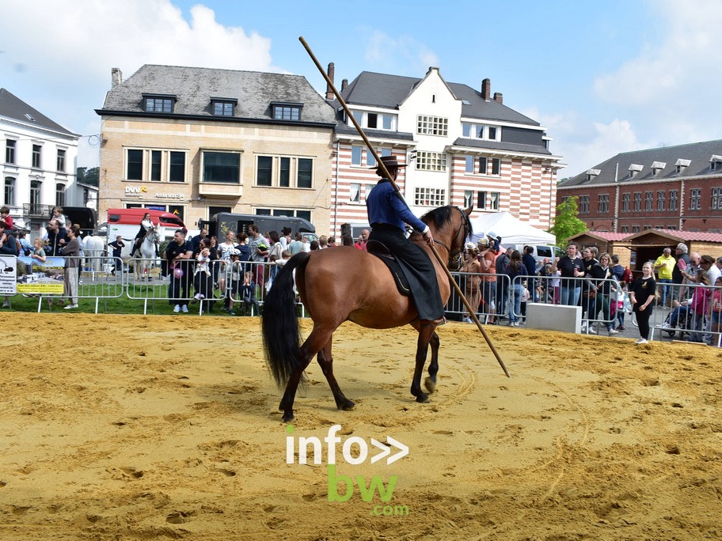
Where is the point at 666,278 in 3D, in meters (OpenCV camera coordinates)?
(7.95, 0.22, 16.23)

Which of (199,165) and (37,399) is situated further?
(199,165)

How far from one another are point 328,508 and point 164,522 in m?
1.11

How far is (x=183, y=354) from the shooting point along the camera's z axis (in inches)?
393

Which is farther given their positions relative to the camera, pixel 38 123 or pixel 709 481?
pixel 709 481

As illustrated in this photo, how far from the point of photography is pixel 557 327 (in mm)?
14558

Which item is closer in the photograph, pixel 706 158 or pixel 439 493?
pixel 439 493

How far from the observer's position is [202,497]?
449 cm

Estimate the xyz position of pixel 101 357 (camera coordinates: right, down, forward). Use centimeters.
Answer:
(-401, 134, 945)

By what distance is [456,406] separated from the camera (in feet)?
24.3

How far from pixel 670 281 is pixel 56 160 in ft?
161

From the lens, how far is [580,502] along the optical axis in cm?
461

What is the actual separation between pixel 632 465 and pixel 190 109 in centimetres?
4133

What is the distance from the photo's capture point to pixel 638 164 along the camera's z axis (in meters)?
76.8

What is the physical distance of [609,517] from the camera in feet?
14.3

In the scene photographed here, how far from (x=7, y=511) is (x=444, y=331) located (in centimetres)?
1073

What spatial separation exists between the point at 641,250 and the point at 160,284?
2173 cm

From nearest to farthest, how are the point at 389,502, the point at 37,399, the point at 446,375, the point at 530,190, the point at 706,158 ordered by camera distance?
1. the point at 389,502
2. the point at 37,399
3. the point at 446,375
4. the point at 530,190
5. the point at 706,158

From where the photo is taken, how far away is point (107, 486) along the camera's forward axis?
4.62m

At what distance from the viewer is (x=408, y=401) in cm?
760

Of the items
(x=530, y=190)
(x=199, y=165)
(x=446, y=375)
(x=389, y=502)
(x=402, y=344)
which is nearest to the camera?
(x=389, y=502)

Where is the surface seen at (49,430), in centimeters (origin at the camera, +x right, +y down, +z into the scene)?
(-305, 157, 597)

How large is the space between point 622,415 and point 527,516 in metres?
3.48
